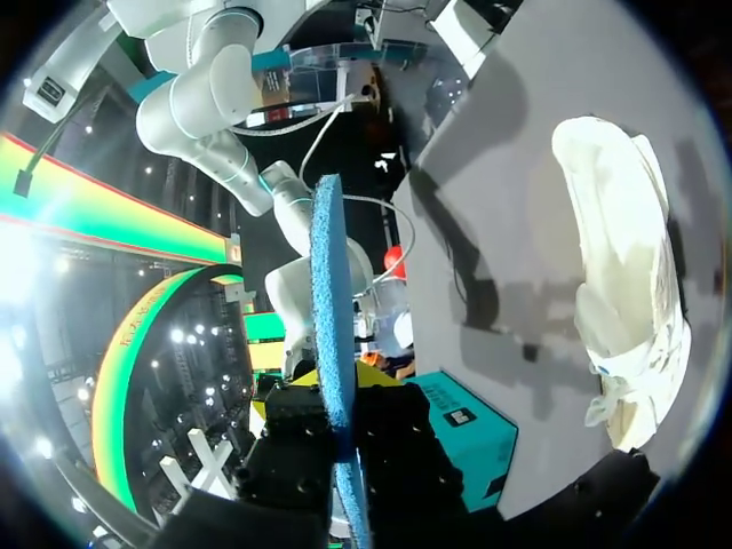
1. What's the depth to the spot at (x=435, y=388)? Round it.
About 54 cm.
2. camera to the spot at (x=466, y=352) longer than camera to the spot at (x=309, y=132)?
No.
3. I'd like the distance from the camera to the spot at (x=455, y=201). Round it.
About 46 cm.
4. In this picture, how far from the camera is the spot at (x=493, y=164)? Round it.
About 32 cm.
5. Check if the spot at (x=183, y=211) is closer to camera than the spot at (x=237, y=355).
Yes.
